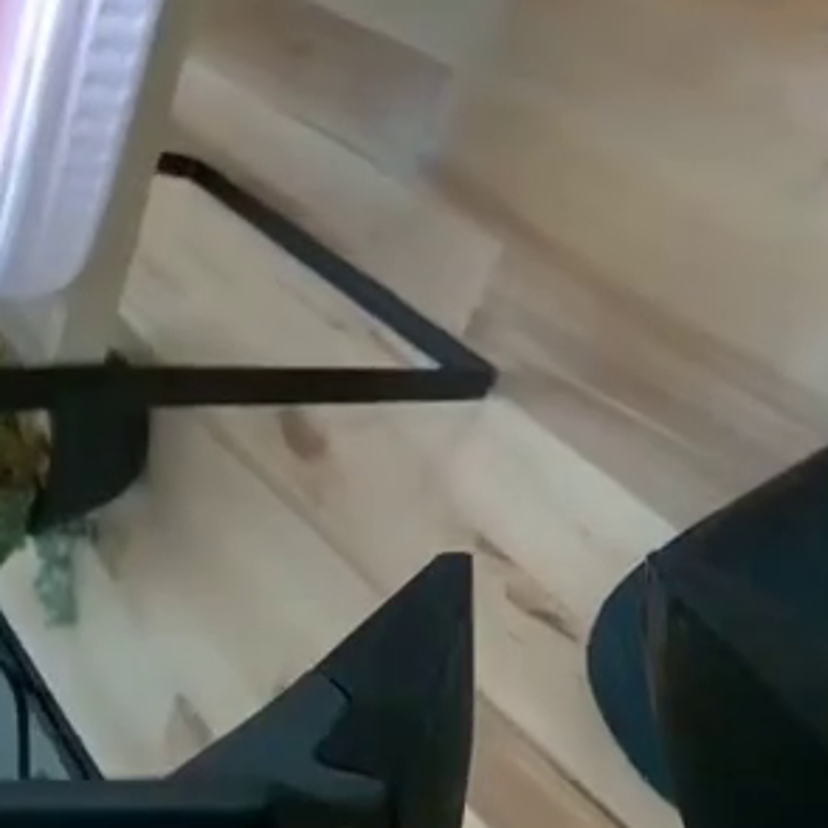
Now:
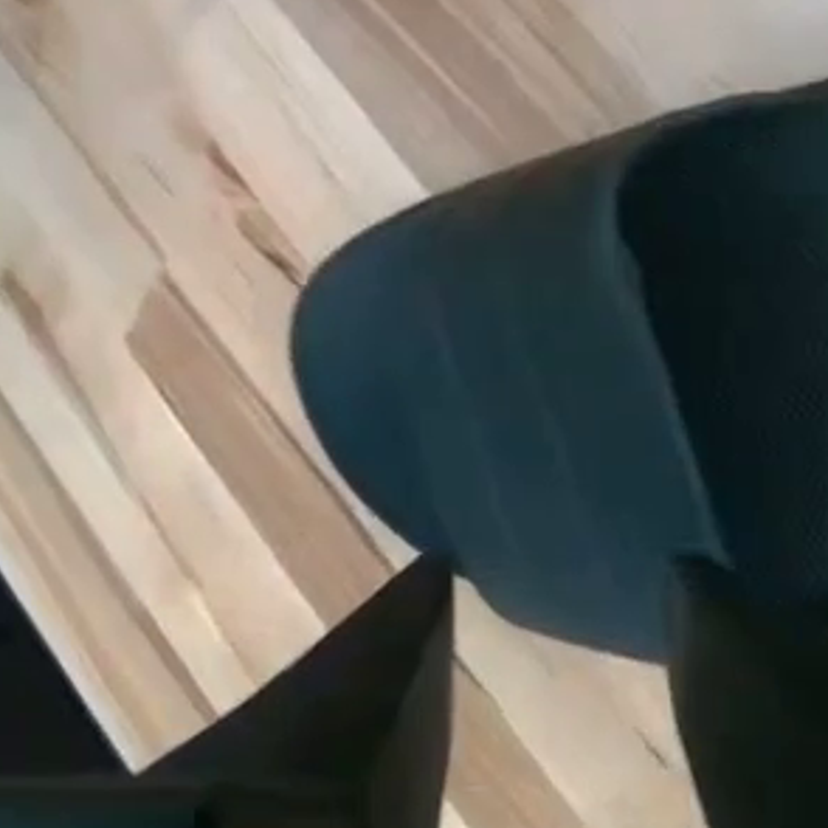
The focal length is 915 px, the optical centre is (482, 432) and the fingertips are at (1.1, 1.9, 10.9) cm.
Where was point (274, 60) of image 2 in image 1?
[531, 459]
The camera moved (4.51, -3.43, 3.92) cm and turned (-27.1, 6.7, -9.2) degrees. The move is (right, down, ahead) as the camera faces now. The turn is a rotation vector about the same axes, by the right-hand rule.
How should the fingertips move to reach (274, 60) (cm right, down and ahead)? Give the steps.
Same point in image 1: (531, 459)
Lens distortion: small
With the camera's turn undone = (531, 459) rotated by (27.1, -6.7, 9.2) degrees = (454, -2)
Shift in x = 454 - 274 = 180 px
Pixels from centre = 454 - 482 = -28 px
Depth = (focal length * move right - pixels from centre * move ahead) / shift = (915 * 4.51 - (-28) * 3.92) / 180 = (4126.65 - (-109.76)) / 180 = 4236.41 / 180 = 23.5 cm
Right of the camera = (x - centre x) * depth / focal length = (274 - 482) * 23.5 / 915 = -5.3 cm
Down from the camera = (y - centre y) * depth / focal length = (60 - 432) * 23.5 / 915 = -9.6 cm
From the fingertips = (right, down, depth) - fingertips = (-5.3, -9.6, 23.5) - (1.1, 1.9, 10.9) = (-6.4, -11.5, 12.6) cm
Would closing now pinch that exact spot? no
